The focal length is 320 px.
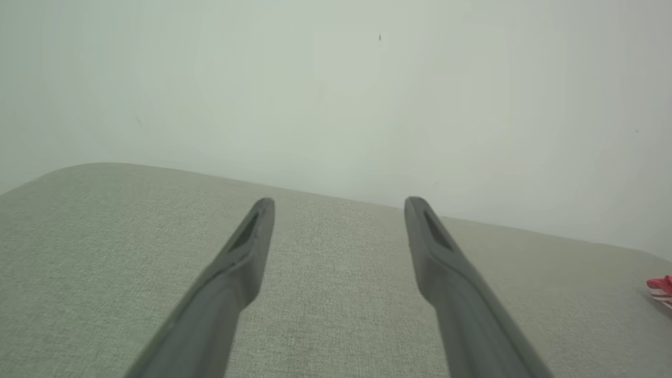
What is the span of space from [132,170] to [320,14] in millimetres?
390

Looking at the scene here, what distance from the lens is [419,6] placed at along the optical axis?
544mm

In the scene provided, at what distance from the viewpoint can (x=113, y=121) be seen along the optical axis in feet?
1.944

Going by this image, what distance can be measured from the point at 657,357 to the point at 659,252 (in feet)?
2.275

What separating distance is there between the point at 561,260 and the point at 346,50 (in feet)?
1.567

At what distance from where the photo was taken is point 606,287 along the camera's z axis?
40.1 centimetres

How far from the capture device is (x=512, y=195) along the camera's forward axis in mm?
694

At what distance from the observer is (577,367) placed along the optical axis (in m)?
0.265

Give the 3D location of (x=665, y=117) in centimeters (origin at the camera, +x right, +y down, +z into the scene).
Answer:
(68.8, -15.0, 64.0)

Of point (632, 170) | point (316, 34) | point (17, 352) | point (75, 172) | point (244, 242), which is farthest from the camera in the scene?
point (632, 170)

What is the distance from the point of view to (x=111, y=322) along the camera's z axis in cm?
22.3

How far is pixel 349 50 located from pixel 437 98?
0.188 m

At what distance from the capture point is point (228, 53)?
0.561 metres

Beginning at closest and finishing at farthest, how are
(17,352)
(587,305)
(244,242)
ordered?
(244,242) → (17,352) → (587,305)

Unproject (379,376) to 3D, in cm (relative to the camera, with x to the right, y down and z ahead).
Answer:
(3.2, 13.6, 22.6)

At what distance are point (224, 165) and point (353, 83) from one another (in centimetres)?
29.5

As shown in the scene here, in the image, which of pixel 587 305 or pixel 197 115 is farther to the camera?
pixel 197 115

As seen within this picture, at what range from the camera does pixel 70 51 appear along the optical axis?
1.778ft

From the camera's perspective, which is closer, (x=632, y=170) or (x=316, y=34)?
(x=316, y=34)

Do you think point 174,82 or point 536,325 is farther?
point 174,82

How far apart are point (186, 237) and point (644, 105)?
34.04 inches

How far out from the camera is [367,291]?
29.9 cm

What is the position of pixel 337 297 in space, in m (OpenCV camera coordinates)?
(0.002, 0.097, 0.285)
